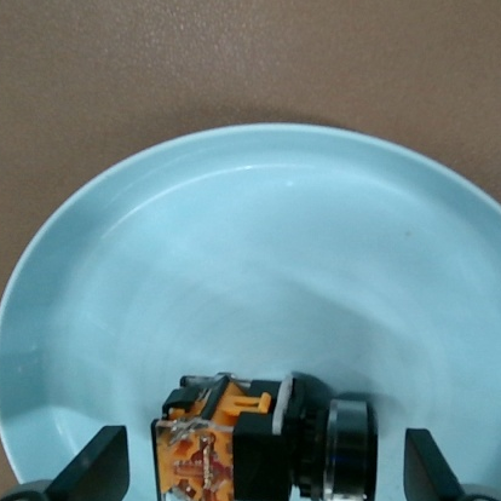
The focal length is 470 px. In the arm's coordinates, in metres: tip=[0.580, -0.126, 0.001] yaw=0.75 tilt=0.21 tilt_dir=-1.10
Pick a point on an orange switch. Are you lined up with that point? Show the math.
Orange switch: pixel (261, 447)
Spot straight below the gripper: (266, 453)
Gap right in the picture ≈ 0.002 m
Gap up in the picture ≈ 0.021 m
Picture right, in the arm's axes = (cos(yaw), sin(yaw)) = (cos(0.75), sin(0.75)) = (0.732, 0.682)
Picture up, in the arm's axes = (-sin(yaw), cos(yaw)) = (-0.682, 0.732)
Move = gap right · picture right + gap up · picture up = 0.002 · (0.732, 0.682) + 0.021 · (-0.682, 0.732) = (-0.013, 0.017) m
Target = tip + move = (0.580, -0.126) + (-0.013, 0.017) = (0.567, -0.109) m
Length of the move = √((-0.013)² + 0.017²) = 0.021 m
Lined up (within 0.02 m)? 0.021 ≥ 0.02, so no
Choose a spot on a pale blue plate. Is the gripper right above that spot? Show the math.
Pale blue plate: pixel (268, 223)
Spot straight below the gripper: (266, 453)
Gap right in the picture ≈ 0.003 m
Gap up in the picture ≈ 0.081 m
Picture right, in the arm's axes = (cos(yaw), sin(yaw)) = (cos(0.75), sin(0.75)) = (0.732, 0.682)
Picture up, in the arm's axes = (-sin(yaw), cos(yaw)) = (-0.682, 0.732)
Move = gap right · picture right + gap up · picture up = 0.003 · (0.732, 0.682) + 0.081 · (-0.682, 0.732) = (-0.053, 0.061) m
Target = tip + move = (0.580, -0.126) + (-0.053, 0.061) = (0.527, -0.065) m
Length of the move = √((-0.053)² + 0.061²) = 0.081 m
Lined up (within 0.02 m)? 0.081 ≥ 0.02, so no
